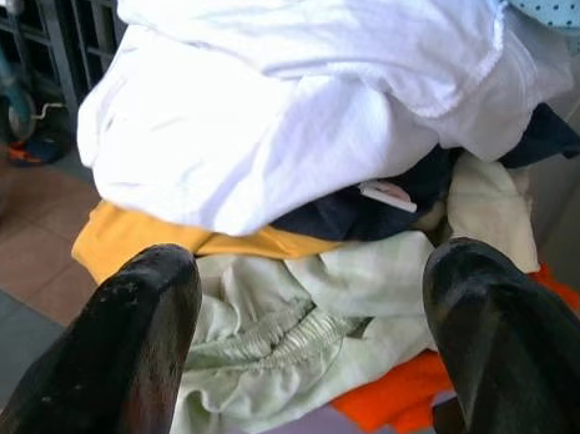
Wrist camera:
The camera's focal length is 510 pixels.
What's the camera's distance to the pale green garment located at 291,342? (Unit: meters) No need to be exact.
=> 0.29 m.
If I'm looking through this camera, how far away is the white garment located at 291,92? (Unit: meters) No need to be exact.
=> 0.24 m.
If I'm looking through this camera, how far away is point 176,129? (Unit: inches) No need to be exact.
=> 11 in.
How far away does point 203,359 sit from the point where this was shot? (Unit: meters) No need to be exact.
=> 0.27 m.
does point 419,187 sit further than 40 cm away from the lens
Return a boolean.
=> False
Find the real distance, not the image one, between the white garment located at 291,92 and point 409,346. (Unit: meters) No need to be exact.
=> 0.15 m.
